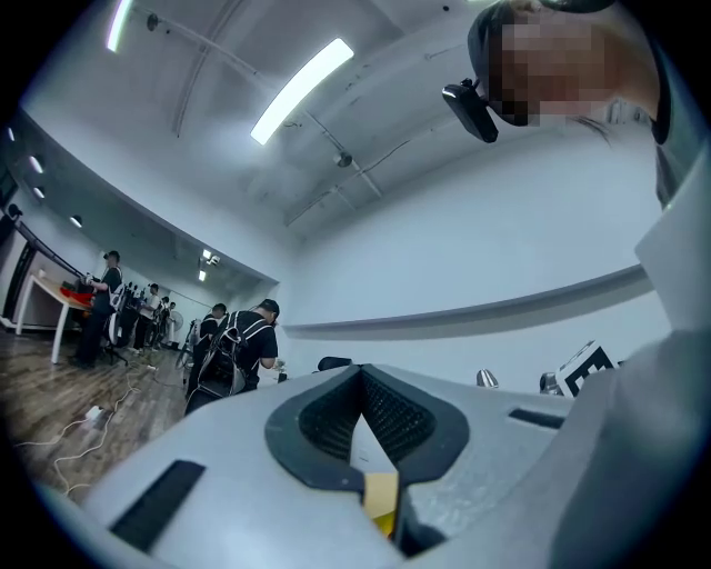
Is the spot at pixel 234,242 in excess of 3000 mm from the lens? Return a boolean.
False

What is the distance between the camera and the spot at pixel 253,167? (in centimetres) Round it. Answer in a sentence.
The camera is separated from the spot at pixel 253,167 by 191 cm.

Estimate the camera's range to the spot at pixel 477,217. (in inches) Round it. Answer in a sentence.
Measured from the camera, the spot at pixel 477,217 is 43 in away.

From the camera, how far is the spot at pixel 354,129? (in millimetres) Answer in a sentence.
The spot at pixel 354,129 appears at a camera distance of 1506 mm.

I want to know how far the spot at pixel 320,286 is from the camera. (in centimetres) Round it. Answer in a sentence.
The camera sees the spot at pixel 320,286 at a depth of 200 cm.

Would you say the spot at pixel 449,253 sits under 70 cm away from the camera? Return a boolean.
False

